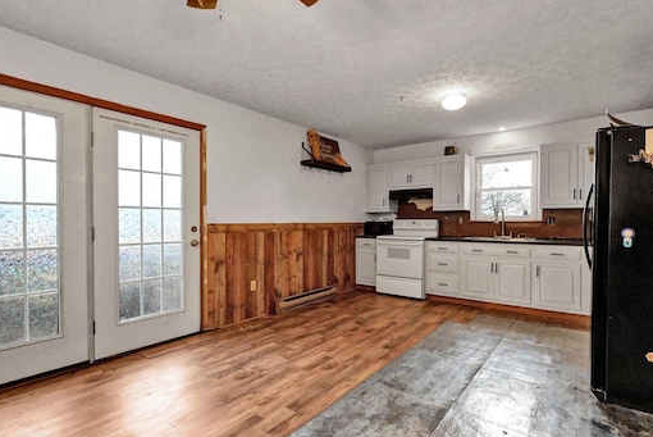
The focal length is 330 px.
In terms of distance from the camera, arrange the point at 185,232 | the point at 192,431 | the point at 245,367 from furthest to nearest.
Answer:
the point at 185,232 → the point at 245,367 → the point at 192,431

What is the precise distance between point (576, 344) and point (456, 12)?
2976 mm

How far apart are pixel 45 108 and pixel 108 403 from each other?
2.09 m

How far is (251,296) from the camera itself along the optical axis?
3.83m

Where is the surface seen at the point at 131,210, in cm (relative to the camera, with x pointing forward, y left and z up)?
(291, 169, 6)

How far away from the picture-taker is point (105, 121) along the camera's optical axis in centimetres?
276

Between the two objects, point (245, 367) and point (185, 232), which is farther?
point (185, 232)

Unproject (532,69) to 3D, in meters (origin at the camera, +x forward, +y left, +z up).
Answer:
(2.78, -1.72, 1.24)

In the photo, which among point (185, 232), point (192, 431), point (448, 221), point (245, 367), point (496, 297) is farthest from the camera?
point (448, 221)

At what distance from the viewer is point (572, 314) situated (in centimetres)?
370

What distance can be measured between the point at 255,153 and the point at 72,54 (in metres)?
1.80

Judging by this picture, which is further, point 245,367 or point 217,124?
point 217,124

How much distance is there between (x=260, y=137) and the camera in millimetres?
4010

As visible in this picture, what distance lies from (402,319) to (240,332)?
1797 millimetres

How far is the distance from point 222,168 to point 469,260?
3319 millimetres

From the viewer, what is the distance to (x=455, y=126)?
4455mm

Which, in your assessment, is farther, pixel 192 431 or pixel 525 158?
pixel 525 158

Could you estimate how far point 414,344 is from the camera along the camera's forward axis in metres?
2.98

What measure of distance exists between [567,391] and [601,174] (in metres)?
1.44

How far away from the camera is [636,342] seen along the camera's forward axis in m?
1.93

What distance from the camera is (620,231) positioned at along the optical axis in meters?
2.00

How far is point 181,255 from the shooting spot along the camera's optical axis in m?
3.24

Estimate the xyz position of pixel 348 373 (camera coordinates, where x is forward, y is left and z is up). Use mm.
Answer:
(2407, -169, -1155)
